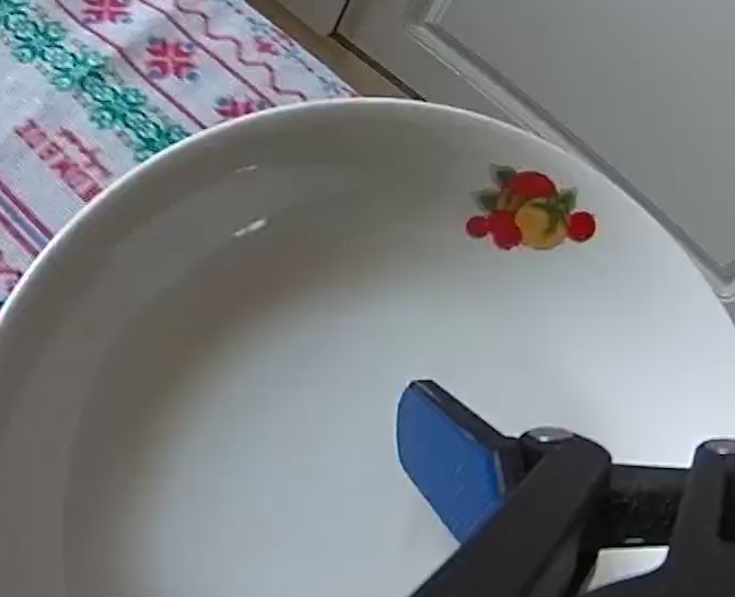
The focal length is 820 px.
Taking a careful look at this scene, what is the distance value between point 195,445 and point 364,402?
0.036 m

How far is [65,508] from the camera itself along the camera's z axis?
130 millimetres

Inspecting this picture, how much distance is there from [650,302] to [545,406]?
34 mm

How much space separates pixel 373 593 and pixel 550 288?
0.249 feet

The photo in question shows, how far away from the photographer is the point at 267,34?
24.8 centimetres

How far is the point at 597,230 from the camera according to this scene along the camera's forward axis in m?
0.179

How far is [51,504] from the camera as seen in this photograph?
0.128 m

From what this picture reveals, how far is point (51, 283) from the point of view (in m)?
0.128

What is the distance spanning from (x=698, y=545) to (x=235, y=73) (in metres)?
0.197

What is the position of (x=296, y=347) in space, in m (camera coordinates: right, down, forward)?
(-0.013, 0.009, 0.157)

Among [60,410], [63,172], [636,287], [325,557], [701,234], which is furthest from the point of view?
[701,234]

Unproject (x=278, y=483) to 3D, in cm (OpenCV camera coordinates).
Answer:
(-1.6, 3.5, 15.0)

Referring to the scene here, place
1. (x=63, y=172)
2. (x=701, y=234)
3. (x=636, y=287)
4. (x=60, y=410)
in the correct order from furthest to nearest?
(x=701, y=234), (x=63, y=172), (x=636, y=287), (x=60, y=410)

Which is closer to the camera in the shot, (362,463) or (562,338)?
(362,463)

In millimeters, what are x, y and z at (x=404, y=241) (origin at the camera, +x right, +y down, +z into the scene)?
(8, -12, 169)

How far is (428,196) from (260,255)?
39 mm

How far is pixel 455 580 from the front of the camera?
75 mm

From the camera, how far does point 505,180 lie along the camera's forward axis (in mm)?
174

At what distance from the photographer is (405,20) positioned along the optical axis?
83.0 centimetres

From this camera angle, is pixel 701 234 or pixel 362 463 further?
pixel 701 234

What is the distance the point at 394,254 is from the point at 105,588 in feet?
0.283

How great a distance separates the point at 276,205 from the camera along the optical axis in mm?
154

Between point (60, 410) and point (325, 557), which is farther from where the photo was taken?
point (325, 557)
